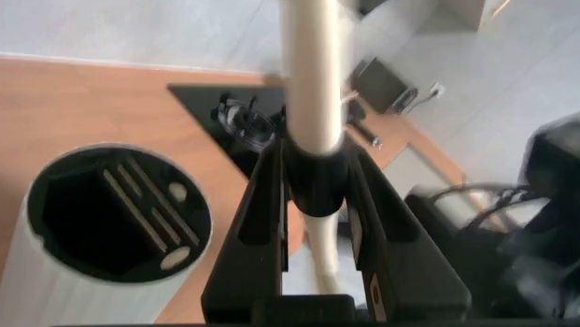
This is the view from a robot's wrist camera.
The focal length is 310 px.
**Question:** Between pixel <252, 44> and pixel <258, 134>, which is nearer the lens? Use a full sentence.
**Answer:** The nearer to the camera, of pixel <258, 134> and pixel <252, 44>, is pixel <258, 134>.

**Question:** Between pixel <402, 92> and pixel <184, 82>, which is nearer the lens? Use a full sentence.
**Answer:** The nearer to the camera, of pixel <184, 82> and pixel <402, 92>, is pixel <184, 82>.

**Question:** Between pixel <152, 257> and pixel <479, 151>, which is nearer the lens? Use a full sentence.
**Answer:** The nearer to the camera, of pixel <479, 151> and pixel <152, 257>, is pixel <152, 257>.

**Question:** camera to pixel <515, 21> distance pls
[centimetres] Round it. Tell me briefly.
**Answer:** The depth at pixel <515, 21> is 133cm.

